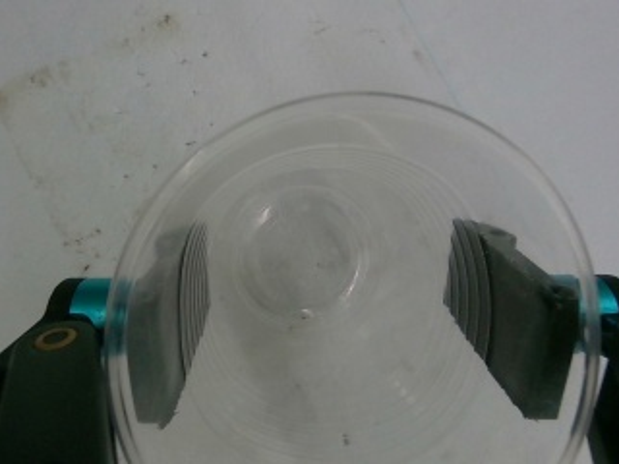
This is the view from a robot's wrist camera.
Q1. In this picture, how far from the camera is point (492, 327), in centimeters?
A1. 9.0 cm

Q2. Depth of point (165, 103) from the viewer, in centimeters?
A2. 15.5 cm

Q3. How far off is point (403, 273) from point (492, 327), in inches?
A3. 2.7 in

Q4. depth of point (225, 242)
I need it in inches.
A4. 5.8 in

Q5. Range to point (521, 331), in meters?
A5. 0.080 m

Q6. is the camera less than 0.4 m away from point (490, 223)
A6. yes

